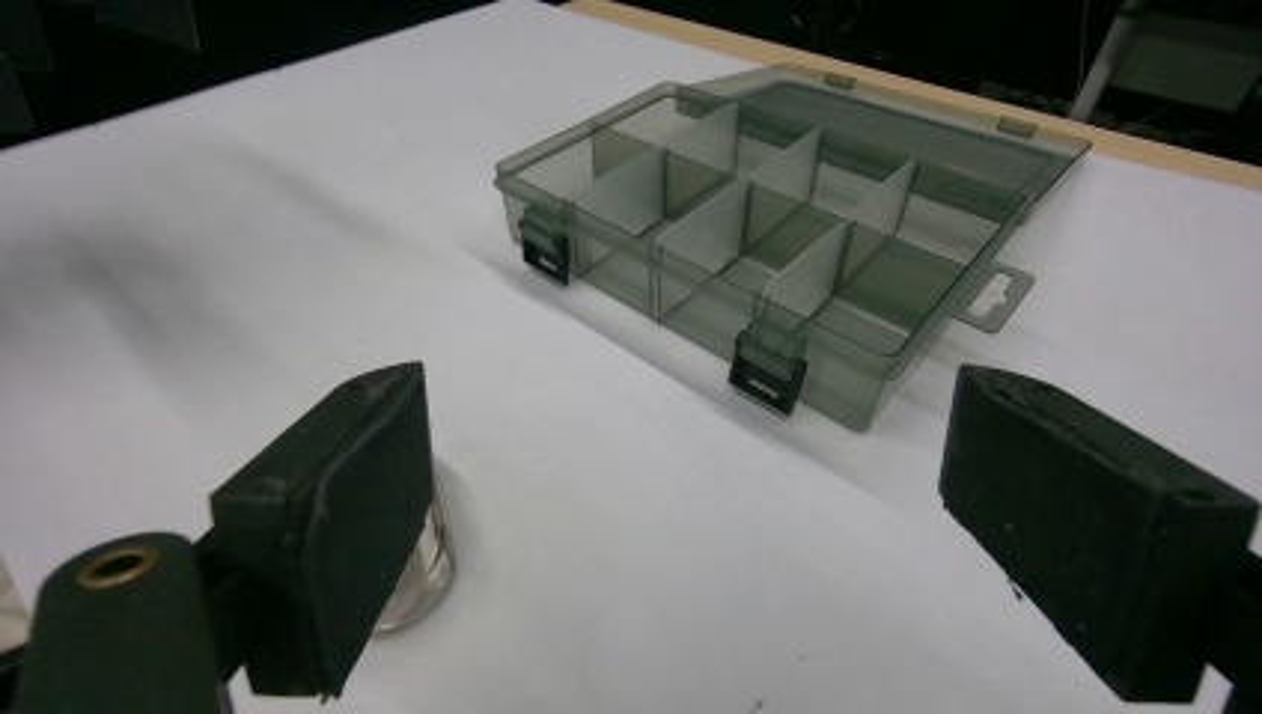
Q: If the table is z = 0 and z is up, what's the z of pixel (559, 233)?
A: 3.0 cm
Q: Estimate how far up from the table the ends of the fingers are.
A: 10.3 cm
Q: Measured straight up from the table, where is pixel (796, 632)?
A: 0.0 cm
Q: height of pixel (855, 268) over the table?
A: 2.0 cm
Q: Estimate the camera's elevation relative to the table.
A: 18.7 cm
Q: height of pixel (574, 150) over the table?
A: 3.1 cm
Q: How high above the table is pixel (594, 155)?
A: 2.5 cm
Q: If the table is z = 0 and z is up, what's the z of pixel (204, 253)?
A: 0.0 cm
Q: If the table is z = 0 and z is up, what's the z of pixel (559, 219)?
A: 3.3 cm
